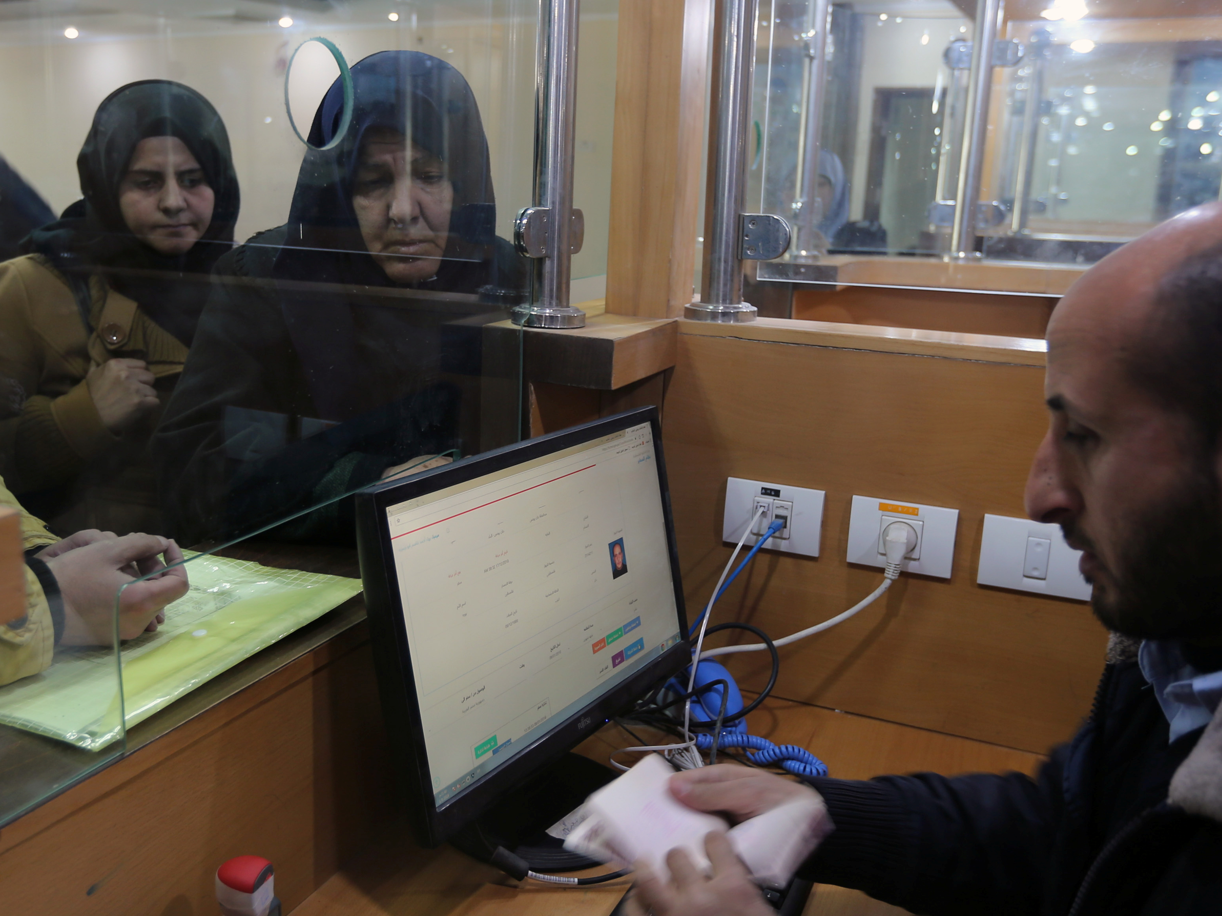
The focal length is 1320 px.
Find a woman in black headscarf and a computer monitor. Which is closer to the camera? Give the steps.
Woman in black headscarf: pixel (346, 313), depth ≈ 166.1 cm
Computer monitor: pixel (519, 609), depth ≈ 125.5 cm
Depths: 125.5 < 166.1
Closer to the camera: computer monitor
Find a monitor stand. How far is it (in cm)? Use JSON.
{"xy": [536, 815], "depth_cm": 132.2}
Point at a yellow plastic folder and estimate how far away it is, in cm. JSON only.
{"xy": [166, 654], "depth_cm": 112.8}
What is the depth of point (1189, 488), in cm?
98.8
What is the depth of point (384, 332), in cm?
165.4
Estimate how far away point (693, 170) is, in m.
1.708
